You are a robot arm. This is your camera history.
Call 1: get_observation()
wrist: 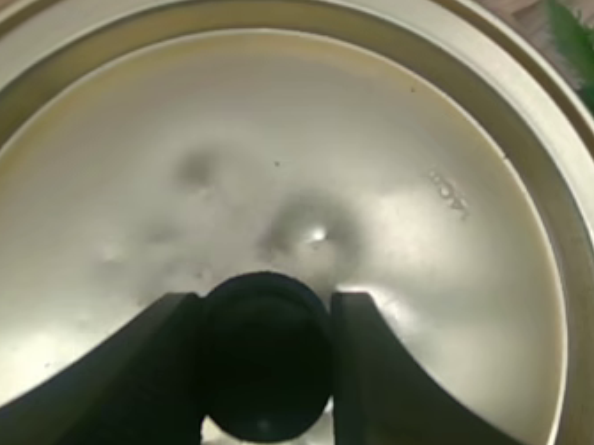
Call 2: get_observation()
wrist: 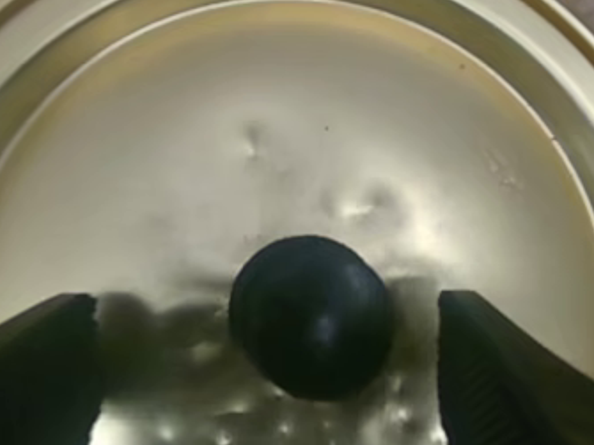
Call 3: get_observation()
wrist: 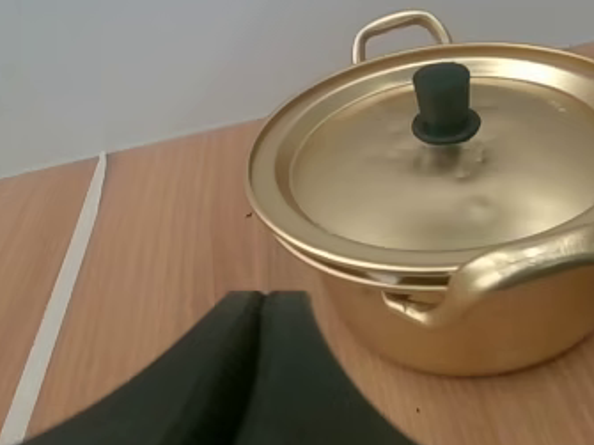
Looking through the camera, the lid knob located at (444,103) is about 261 mm away.
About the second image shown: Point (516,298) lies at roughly 140 mm from the camera.
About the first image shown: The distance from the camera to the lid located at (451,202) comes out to 157 mm.
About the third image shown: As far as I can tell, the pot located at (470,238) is 231 mm from the camera.
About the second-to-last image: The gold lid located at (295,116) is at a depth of 140 mm.
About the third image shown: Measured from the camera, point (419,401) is 274 mm away.
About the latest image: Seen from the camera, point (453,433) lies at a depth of 260 mm.
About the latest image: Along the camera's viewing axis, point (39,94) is 484 mm out.
